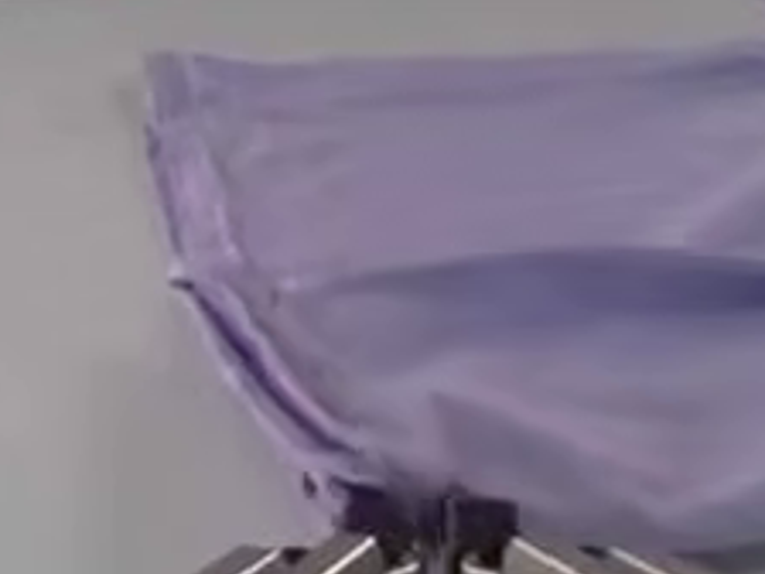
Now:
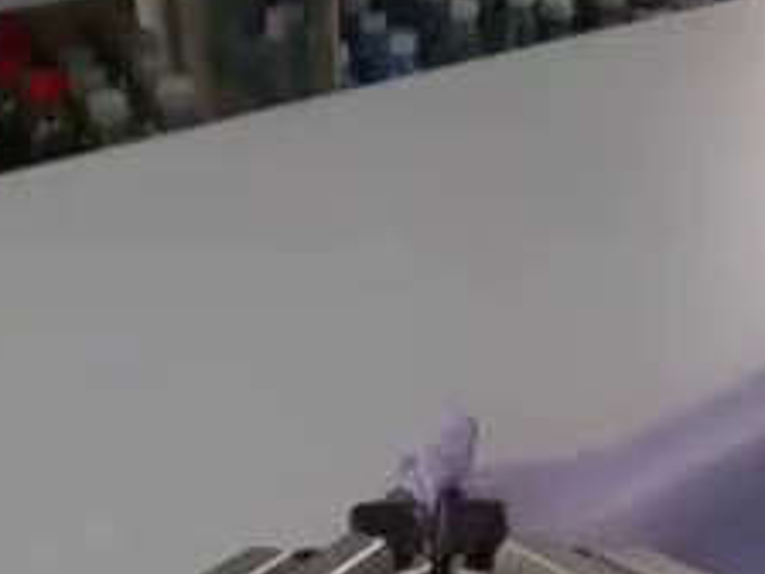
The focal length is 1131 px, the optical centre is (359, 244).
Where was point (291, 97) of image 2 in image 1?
hidden
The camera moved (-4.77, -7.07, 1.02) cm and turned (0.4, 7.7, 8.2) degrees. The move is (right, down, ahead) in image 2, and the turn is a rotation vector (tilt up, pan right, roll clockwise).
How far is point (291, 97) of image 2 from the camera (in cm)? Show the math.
Match in image 1: hidden, so can't triangulate
Depth ≈ 109.4 cm
